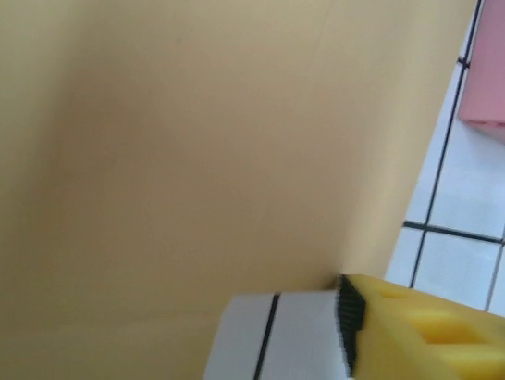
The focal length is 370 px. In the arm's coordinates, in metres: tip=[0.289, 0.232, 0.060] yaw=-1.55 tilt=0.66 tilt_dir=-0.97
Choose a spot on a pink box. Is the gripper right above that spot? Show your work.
Pink box: pixel (497, 104)
Where the gripper would land: (171, 243)
Error right in the picture ≈ 0.183 m
Error up in the picture ≈ 0.049 m
Picture right, in the arm's axes = (cos(yaw), sin(yaw)) = (cos(-1.55), sin(-1.55)) = (0.021, -1.000)
Picture up, in the arm's axes = (-sin(yaw), cos(yaw)) = (1.000, 0.021)
Move = error right · picture right + error up · picture up = 0.183 · (0.021, -1.000) + 0.049 · (1.000, 0.021) = (0.053, -0.182) m
Target = tip + move = (0.289, 0.232) + (0.053, -0.182) = (0.342, 0.050) m
Distance to move = √(0.053² + (-0.182)²) = 0.190 m
Lined up (within 0.02 m)? 0.190 ≥ 0.02, so no
